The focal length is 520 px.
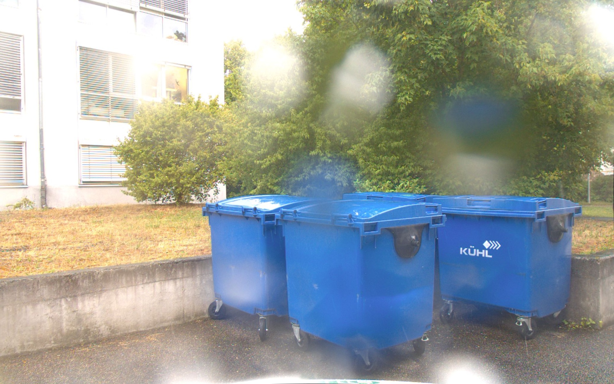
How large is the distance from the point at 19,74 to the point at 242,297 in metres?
13.8

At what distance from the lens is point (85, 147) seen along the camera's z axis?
17140 mm

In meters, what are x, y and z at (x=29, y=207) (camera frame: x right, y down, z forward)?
(-8.38, 0.53, 15.32)

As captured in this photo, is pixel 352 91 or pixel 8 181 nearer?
pixel 352 91

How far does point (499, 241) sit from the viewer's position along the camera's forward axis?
202 inches

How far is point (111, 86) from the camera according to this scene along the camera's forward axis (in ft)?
58.6

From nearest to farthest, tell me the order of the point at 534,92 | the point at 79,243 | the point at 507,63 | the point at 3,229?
the point at 79,243, the point at 507,63, the point at 534,92, the point at 3,229

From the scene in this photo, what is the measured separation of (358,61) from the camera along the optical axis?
31.3 ft

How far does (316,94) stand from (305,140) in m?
0.99

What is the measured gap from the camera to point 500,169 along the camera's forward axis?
10.7 meters

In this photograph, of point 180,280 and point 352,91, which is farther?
point 352,91

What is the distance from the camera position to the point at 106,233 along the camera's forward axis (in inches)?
348

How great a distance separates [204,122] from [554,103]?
9003 millimetres

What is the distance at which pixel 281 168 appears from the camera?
1147 cm

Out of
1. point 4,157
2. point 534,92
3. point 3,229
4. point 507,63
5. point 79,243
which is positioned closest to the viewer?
point 79,243

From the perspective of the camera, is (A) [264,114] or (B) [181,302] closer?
(B) [181,302]

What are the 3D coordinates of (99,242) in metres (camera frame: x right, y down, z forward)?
(-3.21, 0.77, 7.79)

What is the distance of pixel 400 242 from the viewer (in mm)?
4107

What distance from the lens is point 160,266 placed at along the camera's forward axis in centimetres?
540

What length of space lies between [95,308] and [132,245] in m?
2.37

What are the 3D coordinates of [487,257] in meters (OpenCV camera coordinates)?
(1.76, 0.65, 5.18)

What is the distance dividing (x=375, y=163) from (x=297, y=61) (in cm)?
239

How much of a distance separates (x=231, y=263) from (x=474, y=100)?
4.76 m
